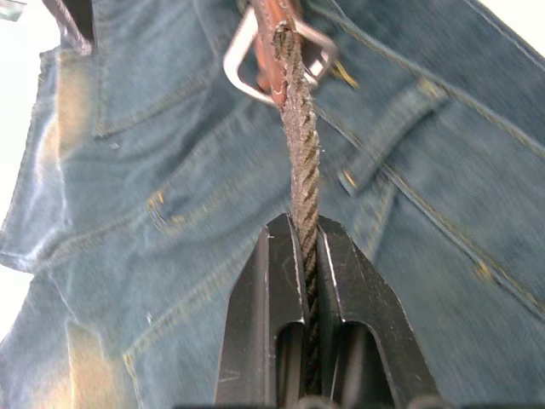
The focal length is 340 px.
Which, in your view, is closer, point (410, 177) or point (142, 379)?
point (410, 177)

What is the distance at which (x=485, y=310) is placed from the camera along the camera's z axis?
12.3 cm

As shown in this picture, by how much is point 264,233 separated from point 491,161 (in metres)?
0.107

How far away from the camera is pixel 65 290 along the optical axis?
26.5 cm

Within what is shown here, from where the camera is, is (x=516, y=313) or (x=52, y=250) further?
(x=52, y=250)

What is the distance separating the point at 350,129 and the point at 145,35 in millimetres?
223

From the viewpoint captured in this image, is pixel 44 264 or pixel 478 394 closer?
pixel 478 394

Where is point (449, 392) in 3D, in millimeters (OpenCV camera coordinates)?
(65, 69, 123)

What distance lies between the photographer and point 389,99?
153 millimetres

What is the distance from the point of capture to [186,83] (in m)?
0.240

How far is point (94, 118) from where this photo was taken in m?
0.286

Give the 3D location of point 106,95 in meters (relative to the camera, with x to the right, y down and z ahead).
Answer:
(-0.144, -0.093, 0.292)

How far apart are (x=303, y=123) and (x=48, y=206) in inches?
12.85

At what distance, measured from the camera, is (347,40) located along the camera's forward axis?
0.169 m

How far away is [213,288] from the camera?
0.197m

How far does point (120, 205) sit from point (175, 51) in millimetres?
125

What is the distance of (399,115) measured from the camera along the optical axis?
0.487 feet
